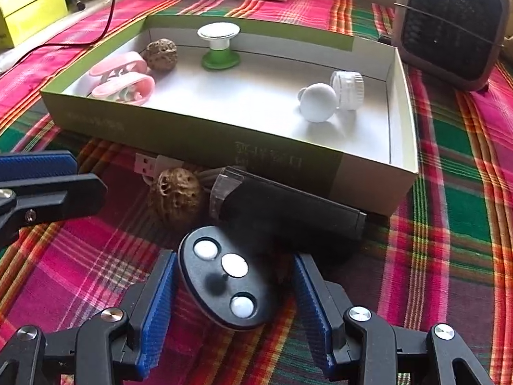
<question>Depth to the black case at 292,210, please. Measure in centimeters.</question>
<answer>12</answer>
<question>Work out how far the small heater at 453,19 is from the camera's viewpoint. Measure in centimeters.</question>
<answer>18</answer>
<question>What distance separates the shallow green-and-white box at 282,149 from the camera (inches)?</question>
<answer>5</answer>
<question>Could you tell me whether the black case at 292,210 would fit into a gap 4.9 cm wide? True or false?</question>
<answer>True</answer>
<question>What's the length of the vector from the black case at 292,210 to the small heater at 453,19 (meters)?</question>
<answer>0.25</answer>
